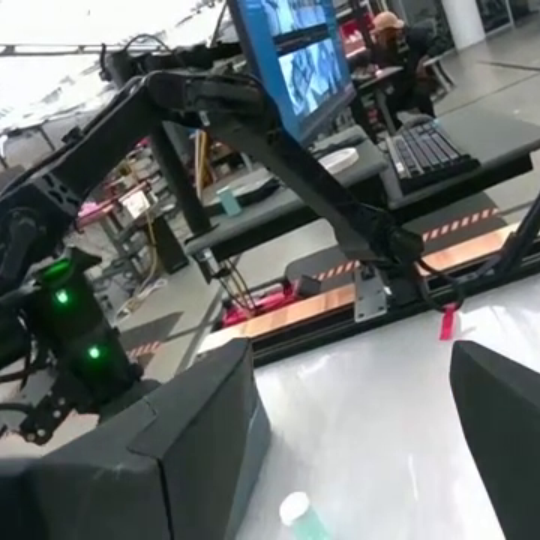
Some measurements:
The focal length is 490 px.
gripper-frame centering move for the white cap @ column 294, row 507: 24 mm left, then 261 mm down.
